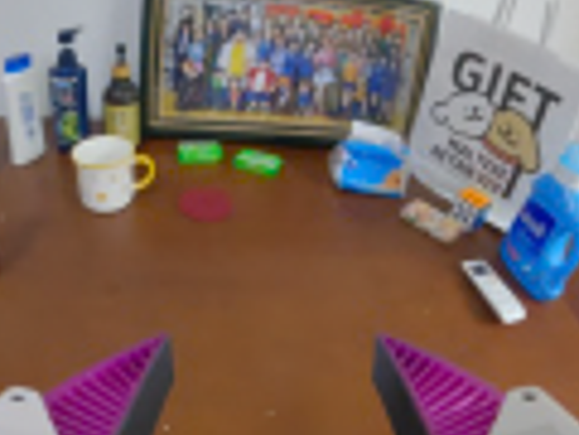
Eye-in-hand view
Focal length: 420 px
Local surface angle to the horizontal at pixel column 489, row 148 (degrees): 88°
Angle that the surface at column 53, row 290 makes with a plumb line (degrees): 90°
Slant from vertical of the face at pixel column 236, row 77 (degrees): 11°
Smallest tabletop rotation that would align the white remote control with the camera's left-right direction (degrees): 75°
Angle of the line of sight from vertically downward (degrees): 53°
